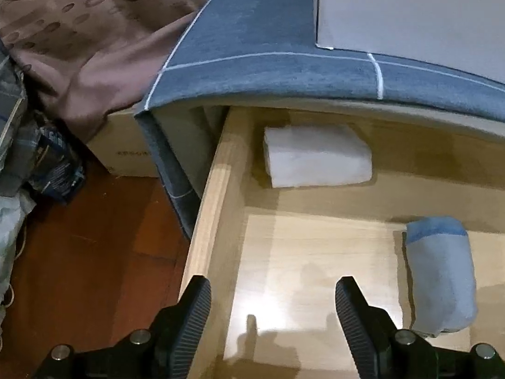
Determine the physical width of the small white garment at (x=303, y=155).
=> approx. 53 millimetres
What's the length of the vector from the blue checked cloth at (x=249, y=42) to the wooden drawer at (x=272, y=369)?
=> approx. 236 millimetres
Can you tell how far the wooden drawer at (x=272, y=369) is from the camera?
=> approx. 200 millimetres
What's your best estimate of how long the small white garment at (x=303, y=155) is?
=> approx. 94 millimetres
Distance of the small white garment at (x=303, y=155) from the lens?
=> approx. 238 millimetres
